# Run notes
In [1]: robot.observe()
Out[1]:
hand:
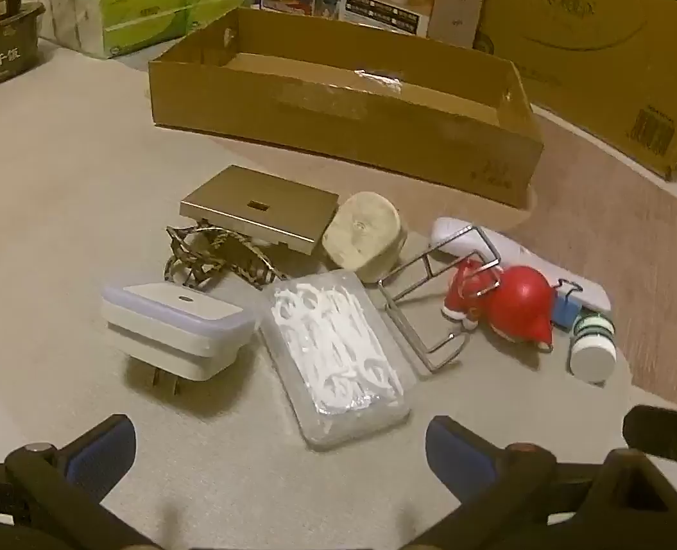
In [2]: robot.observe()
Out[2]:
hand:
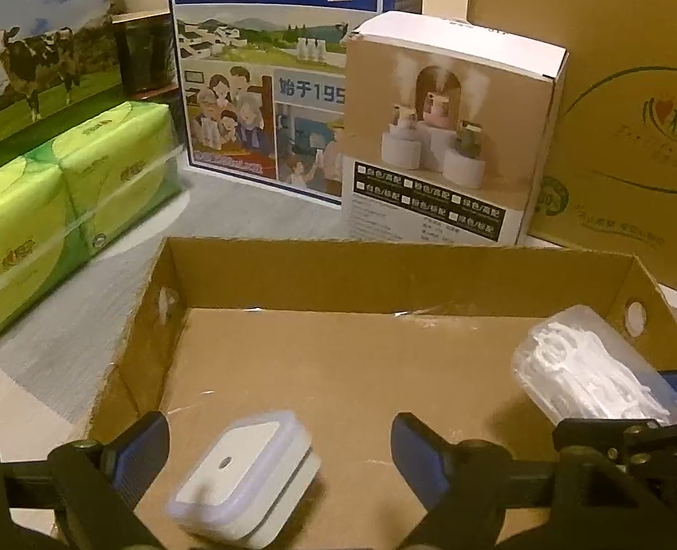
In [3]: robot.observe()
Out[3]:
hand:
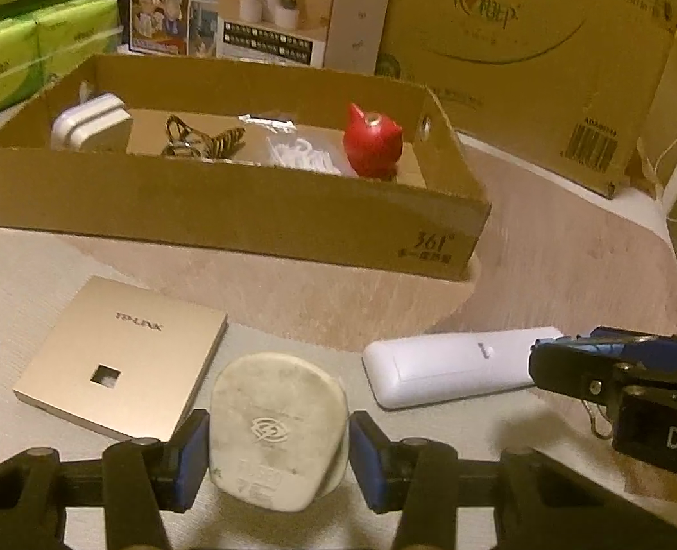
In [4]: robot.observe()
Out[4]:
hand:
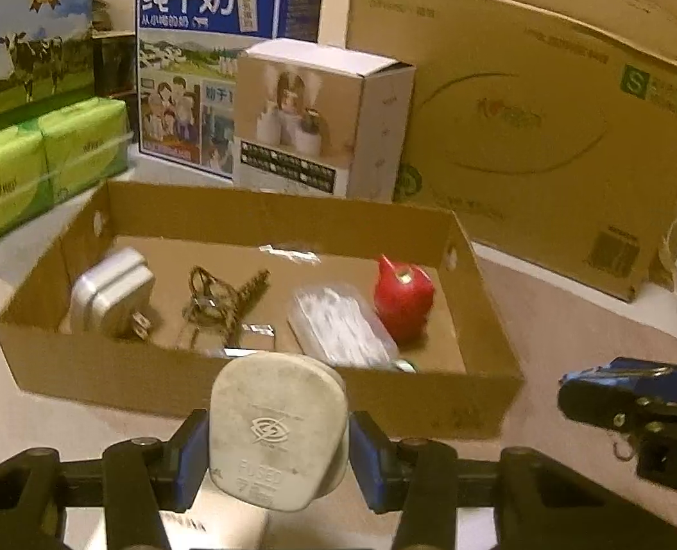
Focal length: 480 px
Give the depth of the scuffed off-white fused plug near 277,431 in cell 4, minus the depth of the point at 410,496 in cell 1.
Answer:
-75 millimeters.
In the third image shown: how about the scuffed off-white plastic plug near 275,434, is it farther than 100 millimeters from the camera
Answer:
Yes.
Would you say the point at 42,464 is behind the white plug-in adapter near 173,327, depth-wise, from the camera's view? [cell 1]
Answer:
No.
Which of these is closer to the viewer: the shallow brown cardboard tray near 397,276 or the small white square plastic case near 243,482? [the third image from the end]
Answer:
The small white square plastic case.
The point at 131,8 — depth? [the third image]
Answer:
551 millimeters.
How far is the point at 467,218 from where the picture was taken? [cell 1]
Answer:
365 millimeters.
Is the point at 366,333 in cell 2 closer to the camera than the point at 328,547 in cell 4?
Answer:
No.
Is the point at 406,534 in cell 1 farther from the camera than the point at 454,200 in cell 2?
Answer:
No.
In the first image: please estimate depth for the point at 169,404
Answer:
220 millimeters.
